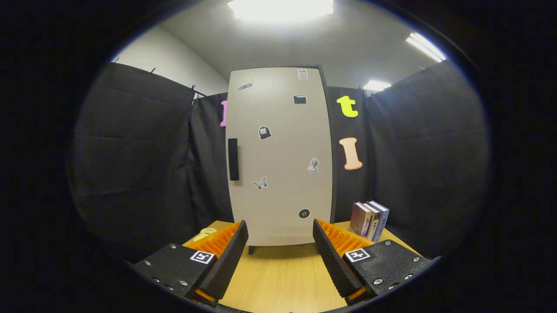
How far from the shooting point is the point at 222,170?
1105 mm

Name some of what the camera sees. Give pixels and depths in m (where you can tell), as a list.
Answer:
- cabinet door (278,156): 0.420 m
- wooden table (283,278)
- black handle (233,159): 0.396 m

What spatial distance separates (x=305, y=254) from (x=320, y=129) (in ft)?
1.93

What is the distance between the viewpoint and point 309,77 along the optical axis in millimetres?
424

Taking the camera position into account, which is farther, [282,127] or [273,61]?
[273,61]

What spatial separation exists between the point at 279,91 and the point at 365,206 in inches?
25.67

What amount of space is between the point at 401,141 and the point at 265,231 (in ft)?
3.72

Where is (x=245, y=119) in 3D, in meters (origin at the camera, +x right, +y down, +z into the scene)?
(-0.113, -0.149, 0.409)

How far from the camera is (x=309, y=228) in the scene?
0.43m

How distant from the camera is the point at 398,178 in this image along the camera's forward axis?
2.675ft

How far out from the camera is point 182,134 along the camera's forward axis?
1.09 meters

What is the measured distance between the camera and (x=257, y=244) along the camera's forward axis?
0.41 meters

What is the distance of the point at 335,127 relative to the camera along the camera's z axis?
1180 mm

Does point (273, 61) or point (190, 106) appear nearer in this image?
point (190, 106)

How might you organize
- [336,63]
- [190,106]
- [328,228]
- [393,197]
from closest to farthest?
[328,228], [393,197], [190,106], [336,63]

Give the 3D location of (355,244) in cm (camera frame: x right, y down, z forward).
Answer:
(5.8, 7.5, 8.3)

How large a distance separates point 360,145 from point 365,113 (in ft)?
1.32

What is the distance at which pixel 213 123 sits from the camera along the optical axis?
1.20m
